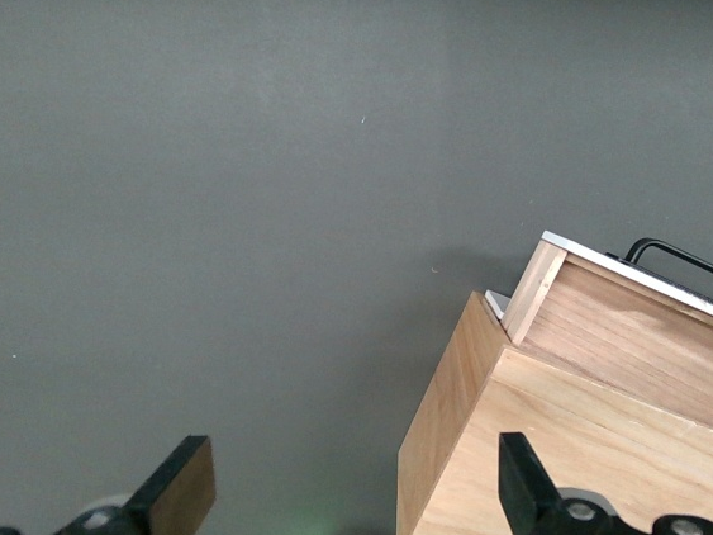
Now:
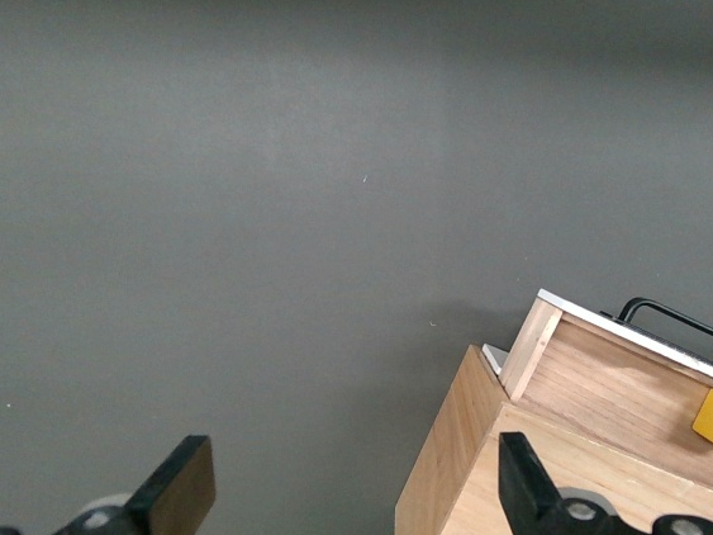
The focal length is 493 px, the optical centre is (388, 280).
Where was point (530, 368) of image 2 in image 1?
[532, 311]
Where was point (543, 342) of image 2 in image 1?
[547, 285]
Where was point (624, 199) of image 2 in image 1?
[635, 137]
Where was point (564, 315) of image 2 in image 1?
[568, 256]
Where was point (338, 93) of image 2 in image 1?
[333, 27]
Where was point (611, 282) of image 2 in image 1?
[618, 225]
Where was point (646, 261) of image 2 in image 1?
[656, 203]
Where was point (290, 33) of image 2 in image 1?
out of view
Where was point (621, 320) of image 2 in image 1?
[627, 261]
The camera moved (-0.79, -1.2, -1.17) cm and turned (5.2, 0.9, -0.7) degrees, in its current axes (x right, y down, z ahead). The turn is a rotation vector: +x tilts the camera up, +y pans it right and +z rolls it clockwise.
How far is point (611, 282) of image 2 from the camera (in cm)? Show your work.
Match in image 1: (618, 225)
Lens distortion: small
Without the rotation = (618, 225) rotated by (-5.2, -0.9, 0.7) degrees = (608, 273)
Parallax in y = 273 - 282 = -9 px, too small to triangulate
Depth by eye ≈ 63.2 cm
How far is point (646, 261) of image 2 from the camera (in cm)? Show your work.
Match in image 1: (656, 203)
Lens distortion: small
Without the rotation = (656, 203) rotated by (-5.2, -0.9, 0.7) degrees = (644, 252)
Parallax in y = 252 - 261 = -9 px, too small to triangulate
Depth by eye ≈ 62.7 cm
